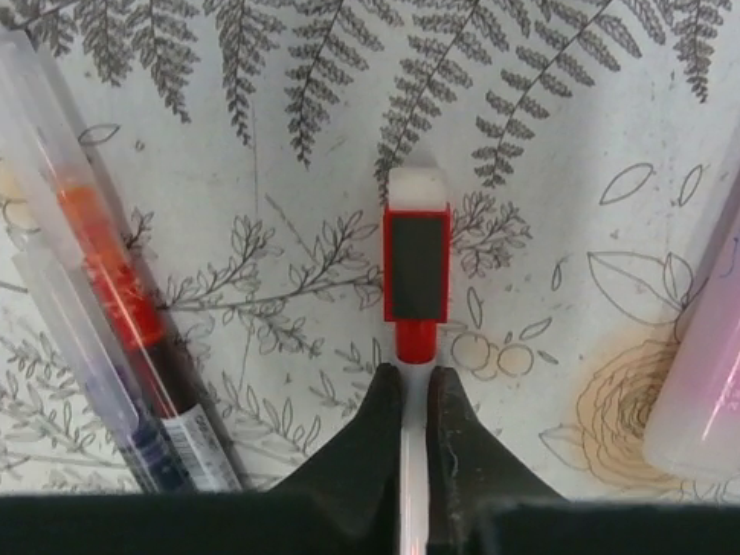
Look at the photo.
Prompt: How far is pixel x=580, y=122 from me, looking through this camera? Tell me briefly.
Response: Estimated at 13.1 centimeters.

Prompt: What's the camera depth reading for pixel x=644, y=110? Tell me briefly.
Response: It's 12.9 centimeters away.

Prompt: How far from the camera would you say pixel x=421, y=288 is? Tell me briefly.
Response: Looks like 13.4 centimeters.

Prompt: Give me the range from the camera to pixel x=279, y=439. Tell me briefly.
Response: Approximately 16.1 centimeters.

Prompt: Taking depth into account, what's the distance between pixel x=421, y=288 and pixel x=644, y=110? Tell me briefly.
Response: Roughly 5.7 centimeters.

